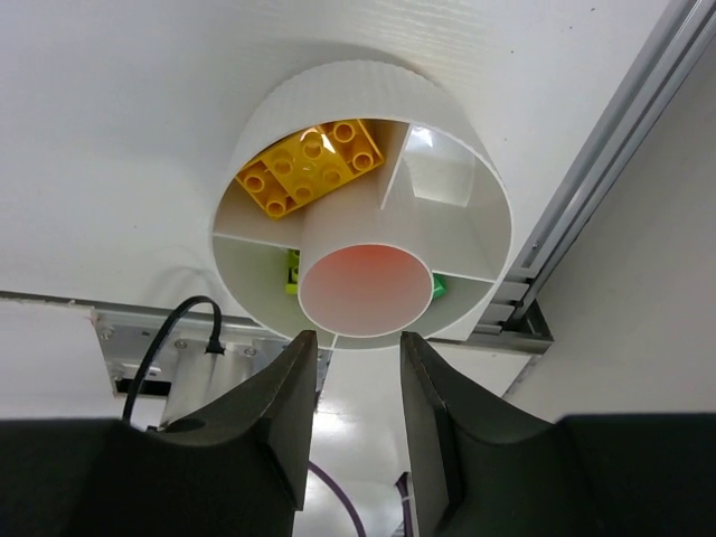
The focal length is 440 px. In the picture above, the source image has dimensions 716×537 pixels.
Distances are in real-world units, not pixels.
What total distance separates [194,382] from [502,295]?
277 millimetres

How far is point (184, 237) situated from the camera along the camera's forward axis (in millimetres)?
320

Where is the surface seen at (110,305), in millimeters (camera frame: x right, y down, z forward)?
(-214, 27, 365)

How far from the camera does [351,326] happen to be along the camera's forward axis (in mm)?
221

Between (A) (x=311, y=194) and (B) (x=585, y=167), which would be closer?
(A) (x=311, y=194)

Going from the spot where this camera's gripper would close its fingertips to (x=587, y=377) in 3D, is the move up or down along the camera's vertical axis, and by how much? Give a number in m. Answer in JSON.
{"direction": "down", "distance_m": 0.064}

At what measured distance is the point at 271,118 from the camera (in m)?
0.193

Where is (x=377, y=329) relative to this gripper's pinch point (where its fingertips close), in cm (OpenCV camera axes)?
(0.9, 0.6, 7.3)

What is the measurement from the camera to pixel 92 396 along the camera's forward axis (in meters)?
0.440

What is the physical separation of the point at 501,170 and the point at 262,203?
0.554ft

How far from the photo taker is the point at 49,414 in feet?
1.485

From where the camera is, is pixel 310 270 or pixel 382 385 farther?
pixel 382 385

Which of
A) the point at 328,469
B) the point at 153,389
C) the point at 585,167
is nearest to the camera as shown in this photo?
the point at 585,167

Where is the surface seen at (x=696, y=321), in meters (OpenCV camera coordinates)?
(0.207, 0.030, 0.273)

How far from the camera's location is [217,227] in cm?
20.2

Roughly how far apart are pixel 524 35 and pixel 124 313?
1.172ft

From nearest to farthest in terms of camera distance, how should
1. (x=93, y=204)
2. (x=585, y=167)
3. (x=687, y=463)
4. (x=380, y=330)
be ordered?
(x=687, y=463) → (x=380, y=330) → (x=93, y=204) → (x=585, y=167)

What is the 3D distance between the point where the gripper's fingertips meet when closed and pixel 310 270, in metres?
0.058

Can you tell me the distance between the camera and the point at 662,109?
0.977 ft

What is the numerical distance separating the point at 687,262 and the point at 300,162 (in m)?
0.258

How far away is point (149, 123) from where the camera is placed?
26.0 centimetres

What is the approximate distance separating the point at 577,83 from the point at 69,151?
1.021ft

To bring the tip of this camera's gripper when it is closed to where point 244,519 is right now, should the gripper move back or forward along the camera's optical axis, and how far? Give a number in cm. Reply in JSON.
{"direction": "back", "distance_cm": 8.5}

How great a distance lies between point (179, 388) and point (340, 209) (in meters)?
0.235

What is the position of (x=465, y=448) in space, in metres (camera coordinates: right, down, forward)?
(0.014, 0.024, 0.060)

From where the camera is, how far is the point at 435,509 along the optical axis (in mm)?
83

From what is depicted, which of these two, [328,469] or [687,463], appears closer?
[687,463]
